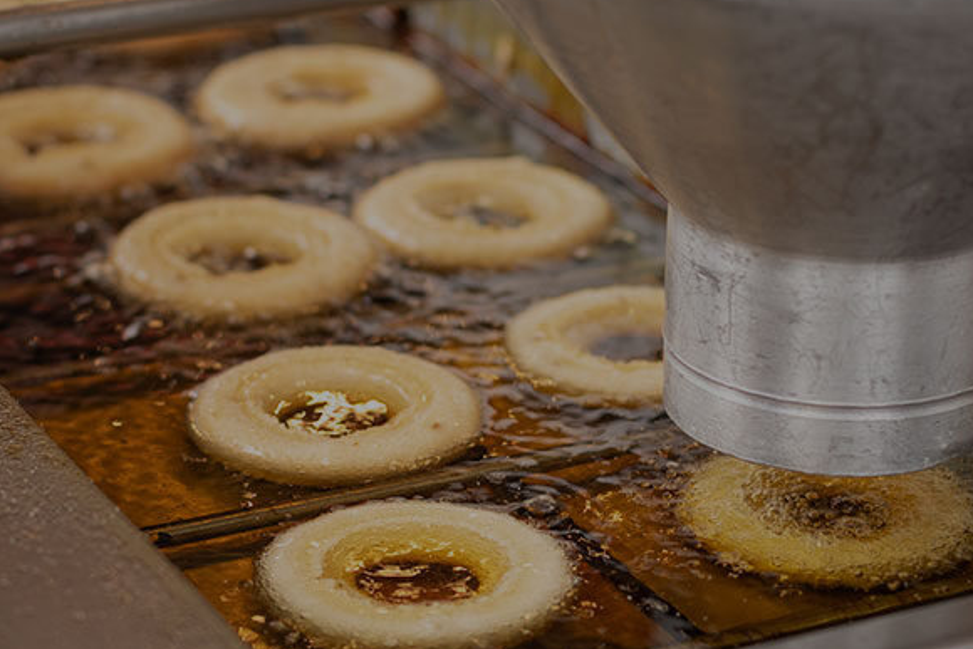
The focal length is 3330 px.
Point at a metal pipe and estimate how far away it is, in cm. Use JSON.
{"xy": [168, 10], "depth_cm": 117.5}
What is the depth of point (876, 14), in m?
0.776
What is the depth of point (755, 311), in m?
0.859
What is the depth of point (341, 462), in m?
1.064
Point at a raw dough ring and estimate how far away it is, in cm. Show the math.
Position in the image: (415, 539)
Edge pixels: (259, 576), (574, 581)
Span in pixels = √((574 − 259)² + (581 − 576)²) = 315 px
True span ≈ 9.3 cm
Depth = focal length × true span ÷ span in pixels = 3330 × 9.3 ÷ 315 = 98.3 cm
